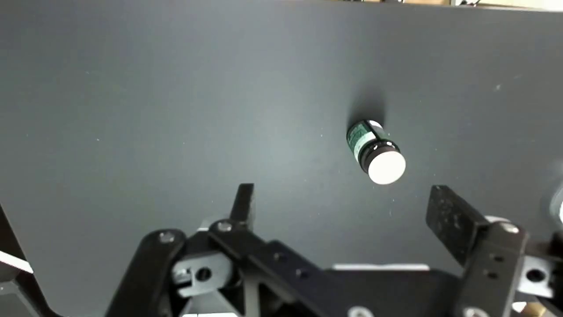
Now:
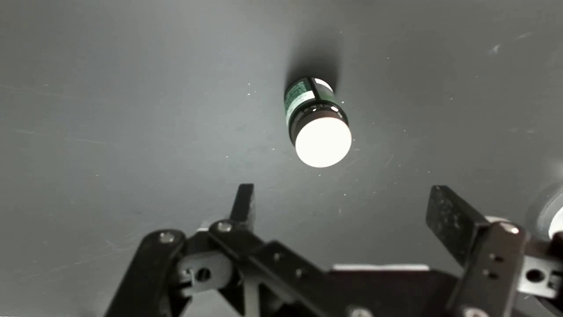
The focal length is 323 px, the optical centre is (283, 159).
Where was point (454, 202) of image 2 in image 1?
on the gripper
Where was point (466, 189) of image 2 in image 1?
[488, 188]
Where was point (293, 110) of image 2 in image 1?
[361, 147]
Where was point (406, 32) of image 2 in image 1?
[432, 82]
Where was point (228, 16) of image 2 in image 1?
[308, 86]
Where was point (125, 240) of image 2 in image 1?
hidden
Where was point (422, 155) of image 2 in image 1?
[451, 166]
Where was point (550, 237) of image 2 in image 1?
[561, 220]
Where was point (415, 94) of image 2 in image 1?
[442, 123]
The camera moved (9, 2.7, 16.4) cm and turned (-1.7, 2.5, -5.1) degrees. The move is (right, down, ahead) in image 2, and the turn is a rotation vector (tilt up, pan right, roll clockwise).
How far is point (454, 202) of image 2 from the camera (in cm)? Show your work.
Same point in image 1: it moves with the camera, so can't triangulate
Estimated depth ≈ 13.8 cm
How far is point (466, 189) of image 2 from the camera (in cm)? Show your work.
Same point in image 1: (488, 188)
Lens distortion: small
Corrected for the turn = (488, 188) rotated by (1.7, -2.5, 5.1) degrees = (465, 195)
Disparity in y = 195 − 189 = 6 px, too small to triangulate
Estimated depth ≈ 51.7 cm
